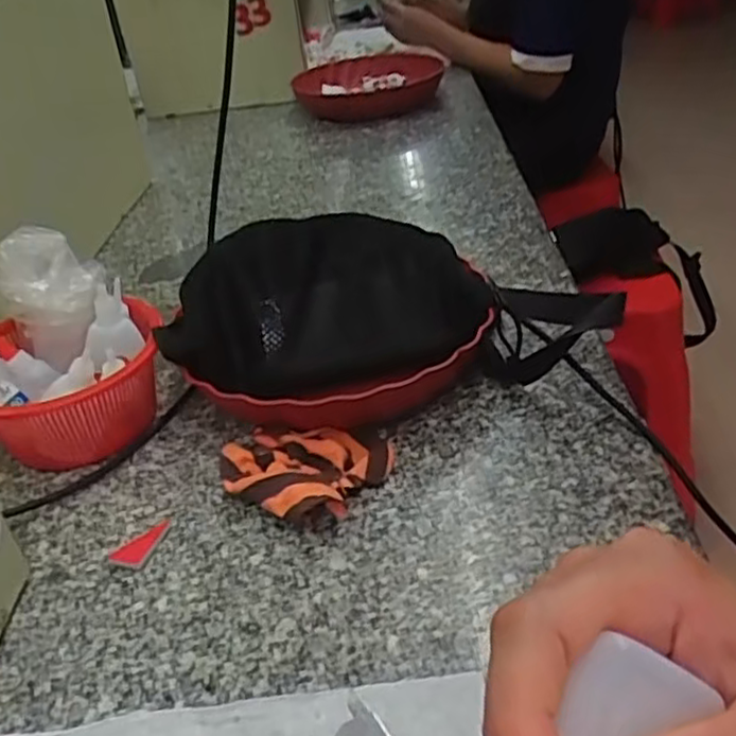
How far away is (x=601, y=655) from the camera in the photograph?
0.169m

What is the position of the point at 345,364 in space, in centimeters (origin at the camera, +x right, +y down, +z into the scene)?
(-1.7, -0.3, 57.0)

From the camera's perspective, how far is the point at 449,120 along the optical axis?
1141mm

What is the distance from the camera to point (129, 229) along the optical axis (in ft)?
3.020

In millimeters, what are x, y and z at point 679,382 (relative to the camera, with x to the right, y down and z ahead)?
(485, 22, 1194)

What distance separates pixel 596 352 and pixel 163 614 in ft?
1.201

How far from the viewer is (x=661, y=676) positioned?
0.167 metres

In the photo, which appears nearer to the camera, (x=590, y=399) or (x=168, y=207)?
(x=590, y=399)

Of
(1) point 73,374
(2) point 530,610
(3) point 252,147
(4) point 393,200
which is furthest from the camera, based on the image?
(3) point 252,147

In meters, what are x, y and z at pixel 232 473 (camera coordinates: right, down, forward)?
(-0.088, 0.069, 0.498)

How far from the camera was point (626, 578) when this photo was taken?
0.590 feet

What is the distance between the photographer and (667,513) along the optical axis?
0.447 m

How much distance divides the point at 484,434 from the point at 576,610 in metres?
0.356

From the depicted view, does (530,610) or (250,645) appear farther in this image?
(250,645)

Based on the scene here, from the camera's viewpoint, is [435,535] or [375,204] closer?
[435,535]

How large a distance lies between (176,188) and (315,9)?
0.868 meters

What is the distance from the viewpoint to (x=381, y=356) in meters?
0.576

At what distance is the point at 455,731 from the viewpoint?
1.155 feet

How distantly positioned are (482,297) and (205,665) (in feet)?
1.084

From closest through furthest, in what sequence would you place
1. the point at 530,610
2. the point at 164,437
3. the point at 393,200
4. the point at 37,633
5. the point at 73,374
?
the point at 530,610
the point at 37,633
the point at 73,374
the point at 164,437
the point at 393,200

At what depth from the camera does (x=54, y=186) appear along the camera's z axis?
3.154 feet

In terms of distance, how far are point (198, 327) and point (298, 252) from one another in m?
0.096

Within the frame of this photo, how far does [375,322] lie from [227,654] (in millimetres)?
268
